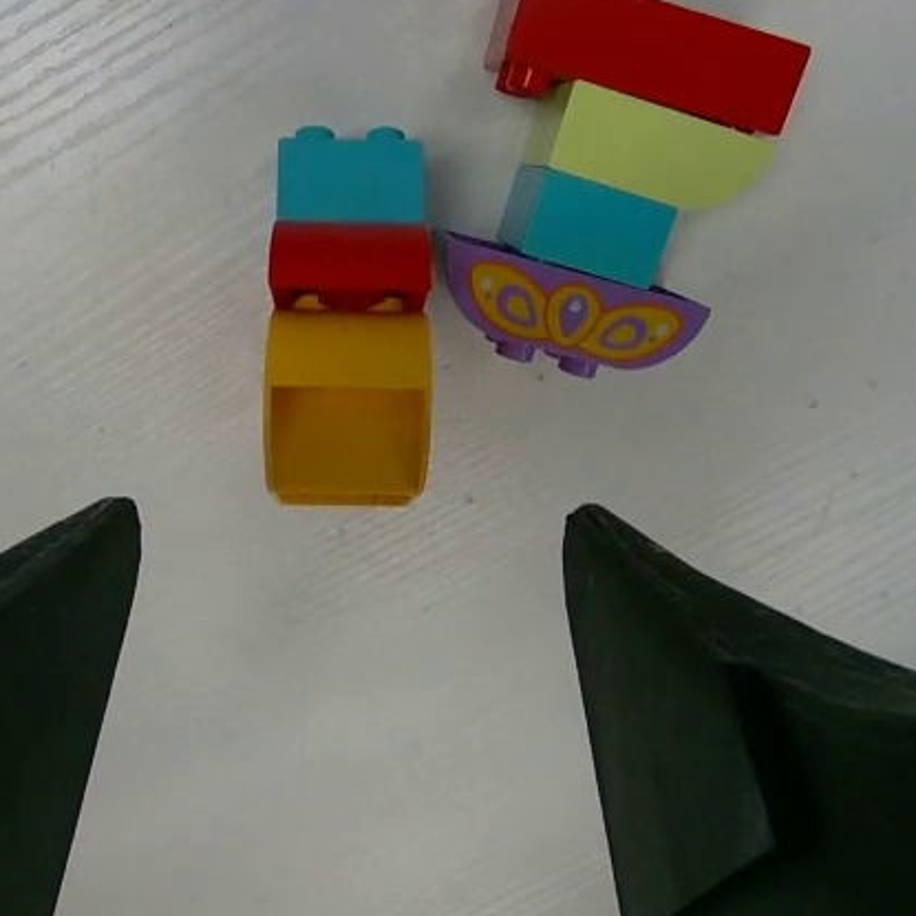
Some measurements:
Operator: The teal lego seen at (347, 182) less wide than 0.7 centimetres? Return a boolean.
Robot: false
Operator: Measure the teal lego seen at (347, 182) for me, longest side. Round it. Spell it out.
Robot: three centimetres
